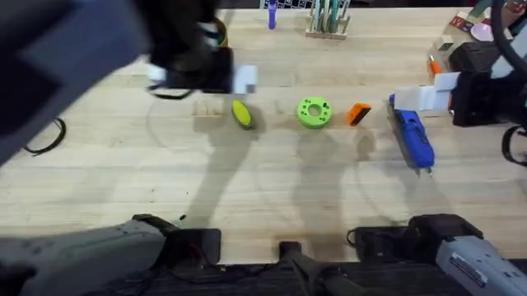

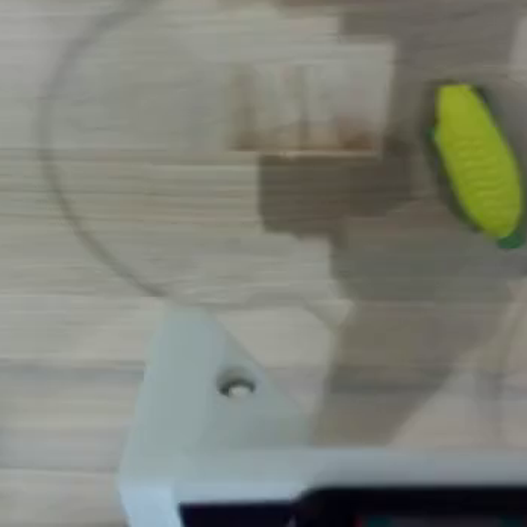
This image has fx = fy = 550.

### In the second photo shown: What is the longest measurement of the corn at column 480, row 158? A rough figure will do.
10 cm

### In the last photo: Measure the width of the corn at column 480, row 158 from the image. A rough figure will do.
4 cm

